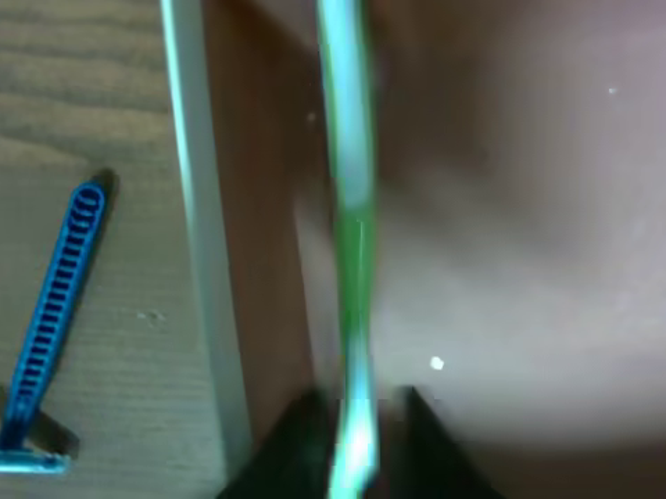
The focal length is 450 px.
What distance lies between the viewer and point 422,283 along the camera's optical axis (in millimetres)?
161

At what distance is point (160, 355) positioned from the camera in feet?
0.574

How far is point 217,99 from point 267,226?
4.9 cm

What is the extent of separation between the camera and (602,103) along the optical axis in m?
0.151

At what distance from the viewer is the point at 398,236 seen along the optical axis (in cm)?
16.0

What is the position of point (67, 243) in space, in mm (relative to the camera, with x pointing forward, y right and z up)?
(167, -97, 2)

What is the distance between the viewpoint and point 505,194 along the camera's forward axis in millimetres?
156

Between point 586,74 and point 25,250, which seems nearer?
point 586,74

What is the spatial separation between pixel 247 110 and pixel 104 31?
6.1 centimetres

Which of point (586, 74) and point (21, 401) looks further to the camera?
point (21, 401)

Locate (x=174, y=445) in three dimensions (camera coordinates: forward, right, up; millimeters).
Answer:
(178, -62, -77)

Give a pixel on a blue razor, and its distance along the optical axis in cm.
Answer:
(47, 333), 17.0 cm

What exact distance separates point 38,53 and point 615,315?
23.1 centimetres

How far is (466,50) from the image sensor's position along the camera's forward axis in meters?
0.152

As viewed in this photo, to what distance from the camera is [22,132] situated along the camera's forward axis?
17.1 cm

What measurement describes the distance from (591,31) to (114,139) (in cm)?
17.3

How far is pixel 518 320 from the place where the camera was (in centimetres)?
16.0
